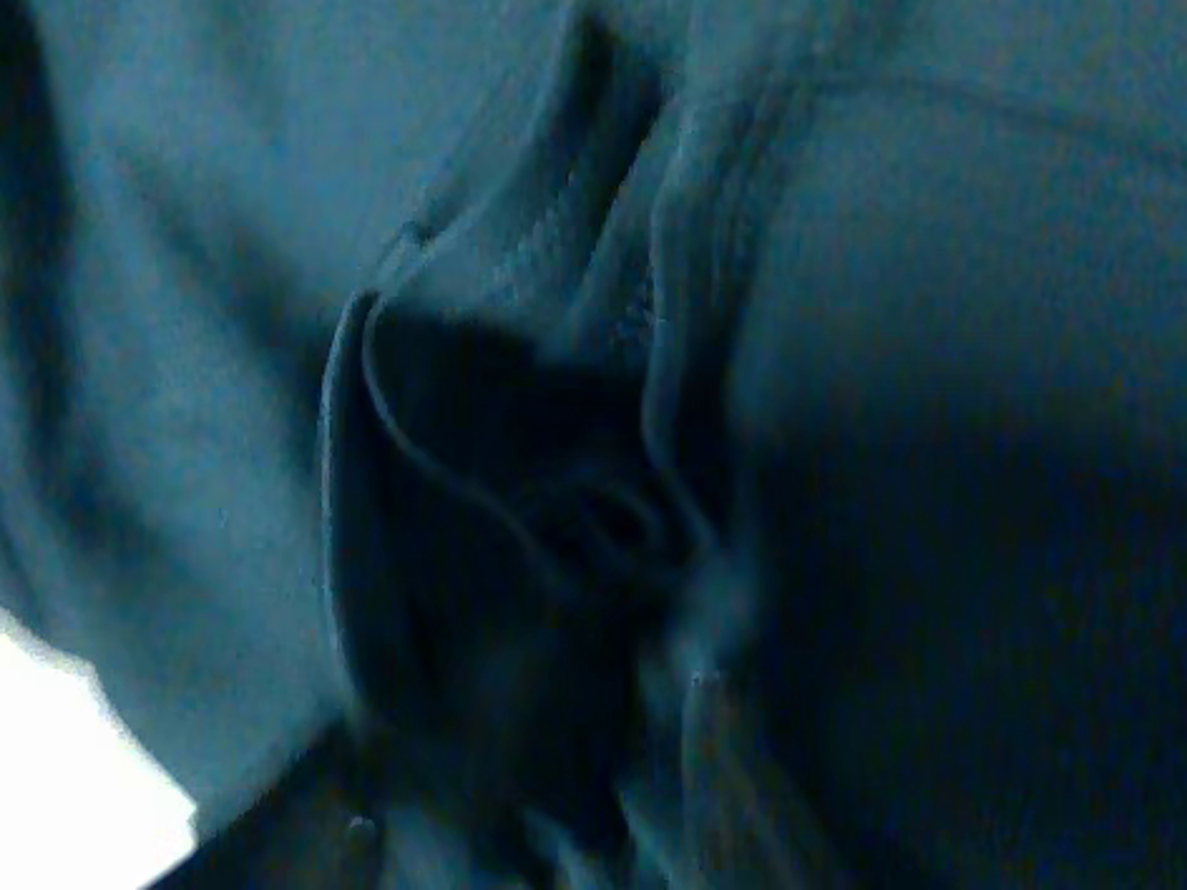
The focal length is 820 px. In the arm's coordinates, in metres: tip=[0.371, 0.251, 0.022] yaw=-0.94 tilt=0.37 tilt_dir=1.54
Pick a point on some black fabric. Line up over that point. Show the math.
Black fabric: at (220, 370)
Spot straight below the gripper: (595, 652)
Gap right in the picture ≈ -0.064 m
Gap up in the picture ≈ 0.037 m
Picture right, in the arm's axes = (cos(yaw), sin(yaw)) = (cos(-0.94), sin(-0.94)) = (0.590, -0.808)
Picture up, in the arm's axes = (-sin(yaw), cos(yaw)) = (0.808, 0.590)
Move = gap right × picture right + gap up × picture up = -0.064 × (0.590, -0.808) + 0.037 × (0.808, 0.590) = (-0.008, 0.074) m
Target = tip + move = (0.371, 0.251) + (-0.008, 0.074) = (0.363, 0.325) m
Distance to move = √((-0.008)² + 0.074²) = 0.074 m
Lined up before the move (within 0.02 m)? 0.074 ≥ 0.02, so no
